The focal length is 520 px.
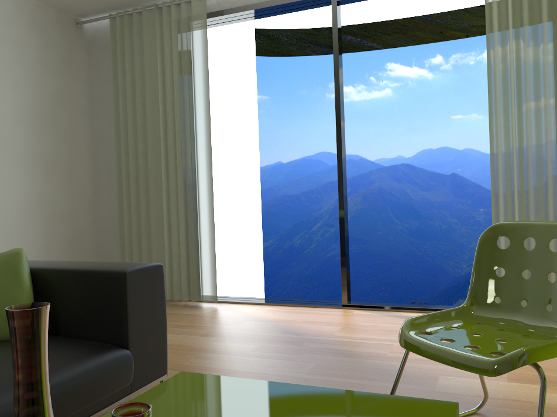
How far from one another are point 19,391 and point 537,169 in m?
3.43

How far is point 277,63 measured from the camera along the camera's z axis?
400 inches

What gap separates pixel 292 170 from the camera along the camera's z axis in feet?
33.6

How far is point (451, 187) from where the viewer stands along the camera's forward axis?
960 cm

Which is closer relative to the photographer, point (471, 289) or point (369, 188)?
point (471, 289)

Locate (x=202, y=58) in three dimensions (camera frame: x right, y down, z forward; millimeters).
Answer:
(-631, -1254, 4308)

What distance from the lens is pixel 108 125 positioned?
4865 millimetres

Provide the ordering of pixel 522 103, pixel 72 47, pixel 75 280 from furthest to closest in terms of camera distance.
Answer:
pixel 72 47 → pixel 522 103 → pixel 75 280

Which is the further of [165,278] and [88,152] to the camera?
[88,152]

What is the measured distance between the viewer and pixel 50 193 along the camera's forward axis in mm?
4464

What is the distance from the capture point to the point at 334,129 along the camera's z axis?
33.4ft

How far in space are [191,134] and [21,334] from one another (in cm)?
387

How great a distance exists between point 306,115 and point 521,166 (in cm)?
707

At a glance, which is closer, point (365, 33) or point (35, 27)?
point (35, 27)

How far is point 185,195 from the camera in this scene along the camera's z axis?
444 centimetres

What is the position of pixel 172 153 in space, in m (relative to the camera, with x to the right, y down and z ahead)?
(-0.91, -0.47, 4.45)

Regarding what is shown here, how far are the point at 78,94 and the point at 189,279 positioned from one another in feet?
6.63

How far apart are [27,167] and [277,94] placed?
654cm

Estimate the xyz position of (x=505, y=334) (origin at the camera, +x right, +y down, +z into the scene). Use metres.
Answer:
(0.72, 0.40, 1.66)

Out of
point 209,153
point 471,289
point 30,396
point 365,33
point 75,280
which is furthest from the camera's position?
point 365,33

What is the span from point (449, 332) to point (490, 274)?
321 mm

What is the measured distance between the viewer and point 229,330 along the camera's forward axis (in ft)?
11.4

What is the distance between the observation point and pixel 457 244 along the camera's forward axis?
378 inches
